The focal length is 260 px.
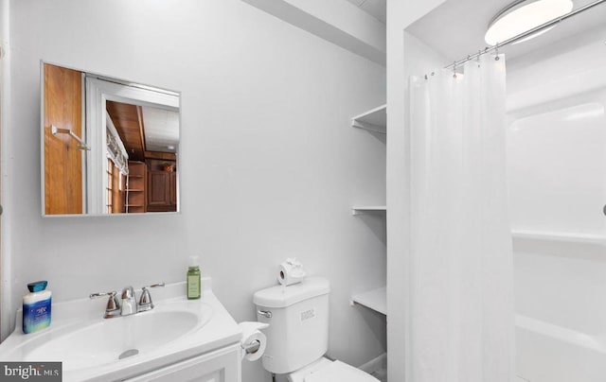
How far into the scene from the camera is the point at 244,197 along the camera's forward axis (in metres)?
1.42

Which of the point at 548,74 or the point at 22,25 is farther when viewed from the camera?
the point at 548,74

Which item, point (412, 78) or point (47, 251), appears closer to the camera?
point (47, 251)

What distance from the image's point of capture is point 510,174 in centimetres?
172

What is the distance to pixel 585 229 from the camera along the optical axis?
140 cm

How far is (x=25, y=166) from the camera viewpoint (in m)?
0.94

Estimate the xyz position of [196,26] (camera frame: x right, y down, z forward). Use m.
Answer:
(-0.54, -0.84, 1.31)

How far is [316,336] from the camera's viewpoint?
1.47m

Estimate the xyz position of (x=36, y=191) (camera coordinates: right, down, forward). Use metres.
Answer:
(-1.00, 0.00, 0.96)

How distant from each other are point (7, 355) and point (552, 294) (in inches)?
97.3

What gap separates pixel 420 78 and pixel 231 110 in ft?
3.32

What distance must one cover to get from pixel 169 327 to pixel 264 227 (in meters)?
0.65

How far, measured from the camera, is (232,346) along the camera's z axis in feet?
2.80

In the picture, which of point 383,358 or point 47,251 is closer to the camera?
point 47,251

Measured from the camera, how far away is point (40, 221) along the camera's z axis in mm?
960

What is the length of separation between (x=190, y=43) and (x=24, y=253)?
3.72 ft

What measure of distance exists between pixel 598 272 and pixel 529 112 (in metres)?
0.98

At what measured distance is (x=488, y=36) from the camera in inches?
52.1

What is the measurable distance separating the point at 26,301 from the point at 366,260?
1.83 meters

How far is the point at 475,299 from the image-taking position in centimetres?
112

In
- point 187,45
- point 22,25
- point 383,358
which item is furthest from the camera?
point 383,358

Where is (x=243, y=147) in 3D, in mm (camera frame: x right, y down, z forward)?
(-330, -240, 1429)

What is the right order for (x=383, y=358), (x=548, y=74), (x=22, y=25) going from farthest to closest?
1. (x=383, y=358)
2. (x=548, y=74)
3. (x=22, y=25)
